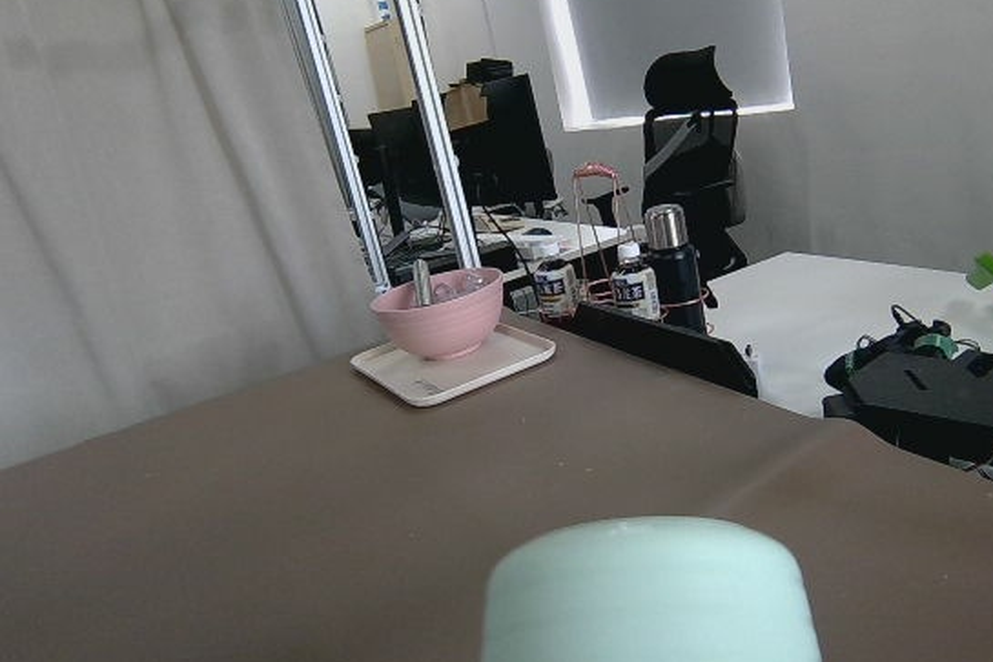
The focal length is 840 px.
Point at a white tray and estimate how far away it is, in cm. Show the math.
Position in the image: (419, 382)
Endpoints: (374, 380), (555, 348)
Apparent size = √((555 − 374)² + (380 − 348)²) = 184 px
Physical size ≈ 25.8 cm
Depth = focal length × physical size ÷ apparent size = 840 × 25.8 ÷ 184 = 117.8 cm
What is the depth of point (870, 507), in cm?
65.8
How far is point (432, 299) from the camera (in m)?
1.261
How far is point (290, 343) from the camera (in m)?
1.902
